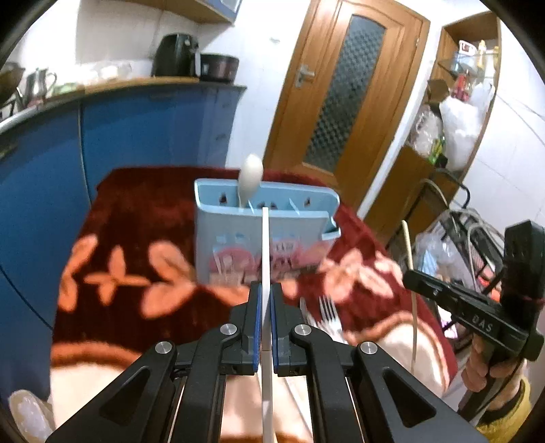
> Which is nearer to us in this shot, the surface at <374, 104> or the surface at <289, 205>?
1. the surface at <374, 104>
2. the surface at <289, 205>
2
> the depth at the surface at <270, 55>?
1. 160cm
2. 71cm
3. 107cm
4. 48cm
3
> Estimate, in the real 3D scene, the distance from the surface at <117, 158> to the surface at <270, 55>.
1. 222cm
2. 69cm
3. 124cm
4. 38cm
3
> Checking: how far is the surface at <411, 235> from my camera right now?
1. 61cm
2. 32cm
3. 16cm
1
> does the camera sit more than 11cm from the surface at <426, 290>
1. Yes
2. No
1
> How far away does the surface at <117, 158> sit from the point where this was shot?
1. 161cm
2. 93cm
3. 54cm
3
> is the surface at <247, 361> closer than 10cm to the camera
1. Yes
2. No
1
